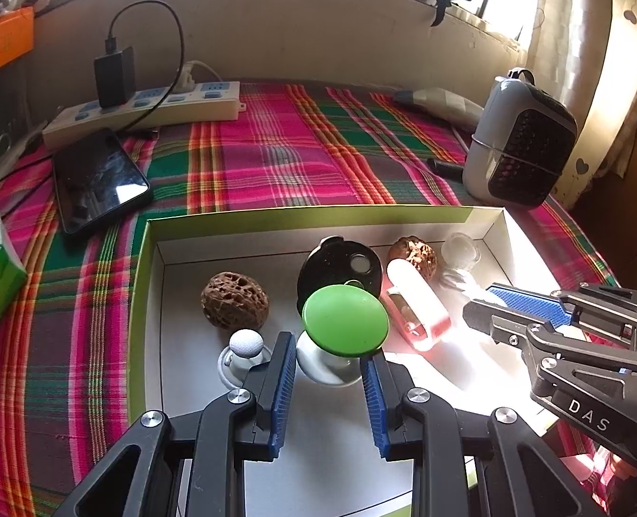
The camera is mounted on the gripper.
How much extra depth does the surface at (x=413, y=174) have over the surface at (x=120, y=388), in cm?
15.6
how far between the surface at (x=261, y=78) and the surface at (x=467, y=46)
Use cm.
40.3
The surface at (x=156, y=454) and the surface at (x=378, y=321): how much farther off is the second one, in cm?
5.6
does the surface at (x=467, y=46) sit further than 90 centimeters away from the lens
No
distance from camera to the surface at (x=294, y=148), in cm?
25.5
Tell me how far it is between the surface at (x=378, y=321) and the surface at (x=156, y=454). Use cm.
8.7
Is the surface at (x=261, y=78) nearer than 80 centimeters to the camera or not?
Yes
